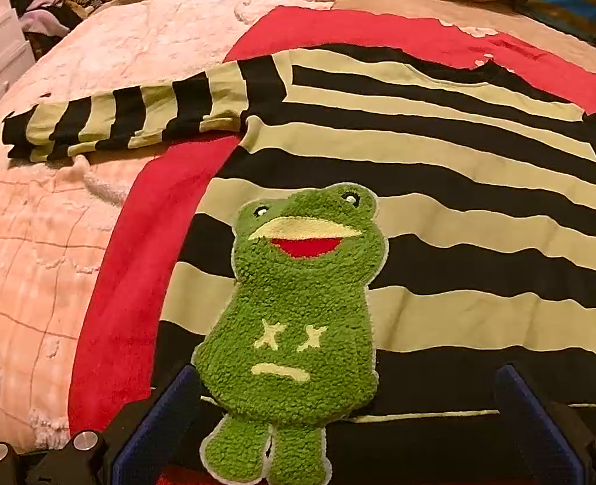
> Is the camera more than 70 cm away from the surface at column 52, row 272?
no
